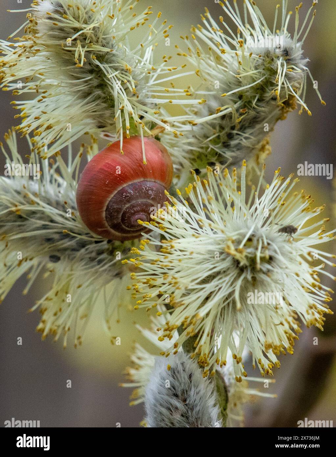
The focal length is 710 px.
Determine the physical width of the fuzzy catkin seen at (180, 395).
About 0.013 m
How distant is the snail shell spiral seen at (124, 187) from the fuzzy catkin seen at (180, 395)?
About 0.037 m
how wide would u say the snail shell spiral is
About 0.019 m
